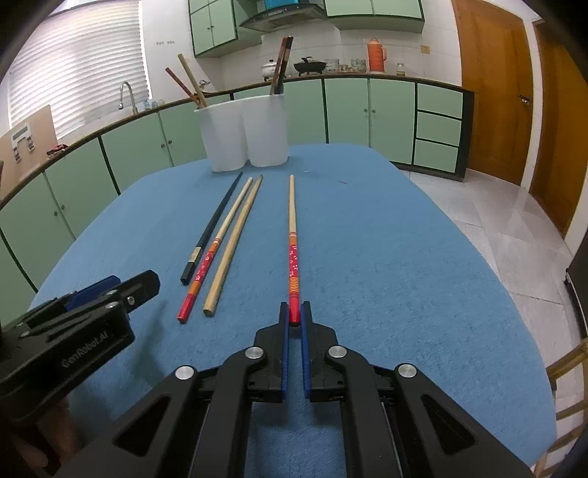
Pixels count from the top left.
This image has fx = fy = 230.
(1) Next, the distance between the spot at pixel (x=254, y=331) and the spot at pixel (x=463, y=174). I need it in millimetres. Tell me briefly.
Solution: The distance from the spot at pixel (x=254, y=331) to the spot at pixel (x=463, y=174) is 1999 mm.
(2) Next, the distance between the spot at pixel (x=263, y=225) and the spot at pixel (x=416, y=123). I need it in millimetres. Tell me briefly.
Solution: The distance from the spot at pixel (x=263, y=225) to the spot at pixel (x=416, y=123) is 1753 mm.
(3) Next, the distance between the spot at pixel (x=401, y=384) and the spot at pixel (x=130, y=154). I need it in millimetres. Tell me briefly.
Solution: The distance from the spot at pixel (x=401, y=384) to the spot at pixel (x=130, y=154) is 1709 mm.
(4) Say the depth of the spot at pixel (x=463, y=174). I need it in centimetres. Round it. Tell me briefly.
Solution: The camera is separated from the spot at pixel (x=463, y=174) by 138 cm.
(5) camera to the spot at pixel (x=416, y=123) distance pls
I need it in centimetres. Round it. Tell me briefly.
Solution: The estimated depth of the spot at pixel (x=416, y=123) from the camera is 134 cm.
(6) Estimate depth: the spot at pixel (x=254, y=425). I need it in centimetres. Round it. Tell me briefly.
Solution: The depth of the spot at pixel (x=254, y=425) is 8 cm.
